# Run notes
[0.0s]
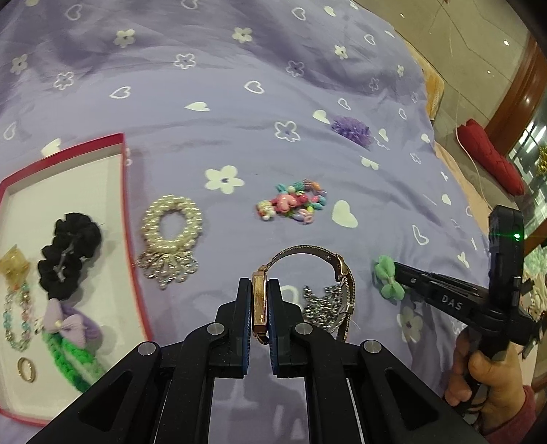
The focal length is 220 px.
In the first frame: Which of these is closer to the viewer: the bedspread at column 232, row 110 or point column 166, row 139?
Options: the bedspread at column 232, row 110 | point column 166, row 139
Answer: point column 166, row 139
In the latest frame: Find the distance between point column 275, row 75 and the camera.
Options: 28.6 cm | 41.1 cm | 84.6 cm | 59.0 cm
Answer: 41.1 cm
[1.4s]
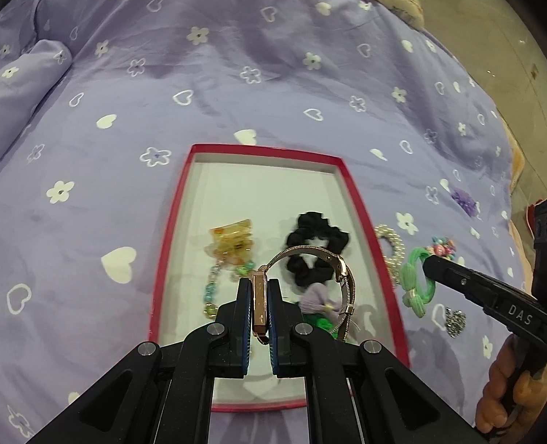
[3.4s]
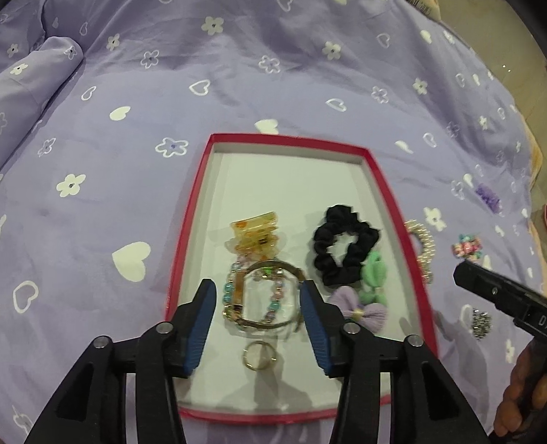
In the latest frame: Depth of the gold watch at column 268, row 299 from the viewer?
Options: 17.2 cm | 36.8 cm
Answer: 17.2 cm
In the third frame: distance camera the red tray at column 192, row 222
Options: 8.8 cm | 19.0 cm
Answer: 19.0 cm
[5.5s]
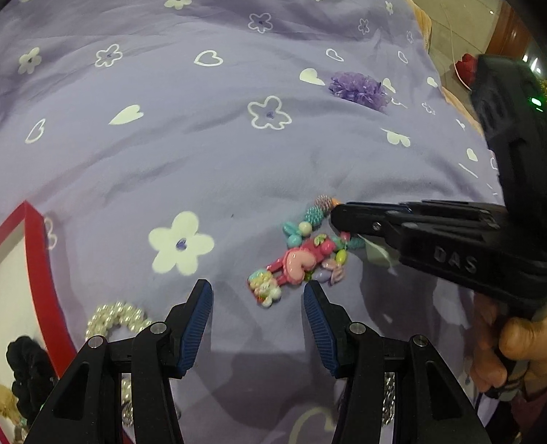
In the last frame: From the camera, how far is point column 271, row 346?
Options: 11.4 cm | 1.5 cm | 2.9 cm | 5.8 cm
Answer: 11.4 cm
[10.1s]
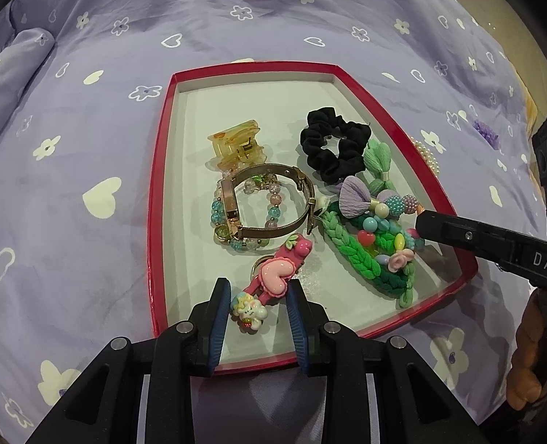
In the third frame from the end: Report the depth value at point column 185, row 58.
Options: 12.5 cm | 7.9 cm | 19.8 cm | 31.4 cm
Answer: 31.4 cm
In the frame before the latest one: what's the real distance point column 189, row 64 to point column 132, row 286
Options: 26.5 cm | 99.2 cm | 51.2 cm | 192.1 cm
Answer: 26.5 cm
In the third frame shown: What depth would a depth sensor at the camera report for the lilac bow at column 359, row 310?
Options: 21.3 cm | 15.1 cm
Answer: 15.1 cm
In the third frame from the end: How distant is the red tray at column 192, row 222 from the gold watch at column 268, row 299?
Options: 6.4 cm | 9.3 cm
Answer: 9.3 cm
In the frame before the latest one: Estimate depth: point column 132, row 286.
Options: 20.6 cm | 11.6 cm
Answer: 11.6 cm
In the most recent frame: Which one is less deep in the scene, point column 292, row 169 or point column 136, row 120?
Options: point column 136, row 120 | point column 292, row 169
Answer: point column 292, row 169
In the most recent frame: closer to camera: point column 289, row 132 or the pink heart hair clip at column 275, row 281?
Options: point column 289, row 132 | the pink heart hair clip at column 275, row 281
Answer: the pink heart hair clip at column 275, row 281
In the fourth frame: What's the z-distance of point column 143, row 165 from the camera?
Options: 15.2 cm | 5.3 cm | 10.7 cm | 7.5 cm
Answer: 15.2 cm
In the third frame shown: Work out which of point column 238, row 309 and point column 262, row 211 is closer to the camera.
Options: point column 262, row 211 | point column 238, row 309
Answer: point column 238, row 309
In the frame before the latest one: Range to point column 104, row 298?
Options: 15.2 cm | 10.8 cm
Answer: 10.8 cm
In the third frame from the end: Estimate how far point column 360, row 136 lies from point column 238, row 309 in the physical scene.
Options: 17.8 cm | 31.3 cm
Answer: 31.3 cm
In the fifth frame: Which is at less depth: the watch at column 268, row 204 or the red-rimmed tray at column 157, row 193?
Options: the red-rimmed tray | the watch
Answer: the red-rimmed tray
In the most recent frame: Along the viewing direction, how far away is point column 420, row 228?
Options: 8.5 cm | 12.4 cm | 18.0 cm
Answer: 12.4 cm
